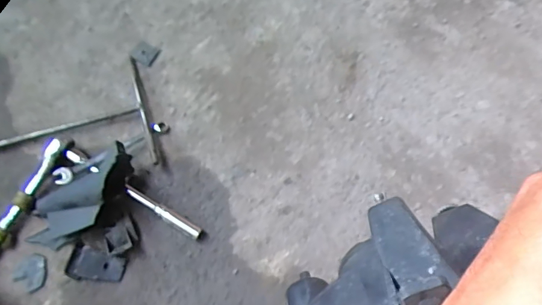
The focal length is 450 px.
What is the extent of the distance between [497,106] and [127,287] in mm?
575

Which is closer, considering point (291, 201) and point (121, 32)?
point (291, 201)

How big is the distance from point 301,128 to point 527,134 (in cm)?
33.2

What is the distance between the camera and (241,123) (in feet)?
2.08

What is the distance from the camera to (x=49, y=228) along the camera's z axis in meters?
0.55

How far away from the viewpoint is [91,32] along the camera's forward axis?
0.69m

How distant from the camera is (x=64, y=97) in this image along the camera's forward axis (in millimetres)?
652

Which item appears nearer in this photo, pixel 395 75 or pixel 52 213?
pixel 52 213

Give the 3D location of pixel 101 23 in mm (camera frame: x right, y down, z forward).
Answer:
(-262, -199, 690)

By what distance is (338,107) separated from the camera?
65.5 centimetres

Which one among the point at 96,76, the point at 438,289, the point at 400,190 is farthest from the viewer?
the point at 96,76

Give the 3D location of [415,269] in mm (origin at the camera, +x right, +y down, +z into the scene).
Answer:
(87, 71, 271)

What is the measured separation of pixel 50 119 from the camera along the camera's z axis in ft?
2.07

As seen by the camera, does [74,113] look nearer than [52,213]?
No

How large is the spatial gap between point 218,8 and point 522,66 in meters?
0.48

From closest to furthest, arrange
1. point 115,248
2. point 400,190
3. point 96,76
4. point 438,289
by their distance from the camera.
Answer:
point 438,289 → point 115,248 → point 400,190 → point 96,76

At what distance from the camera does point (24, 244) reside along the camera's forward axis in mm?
565

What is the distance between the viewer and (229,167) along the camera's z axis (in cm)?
61.0

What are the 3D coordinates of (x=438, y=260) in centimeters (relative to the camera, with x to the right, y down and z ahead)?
(10.2, 6.5, 27.0)

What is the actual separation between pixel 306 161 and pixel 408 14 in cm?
30.8

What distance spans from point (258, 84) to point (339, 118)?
12.8cm

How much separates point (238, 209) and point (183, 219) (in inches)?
2.83

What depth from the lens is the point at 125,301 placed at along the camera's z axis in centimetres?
54.2
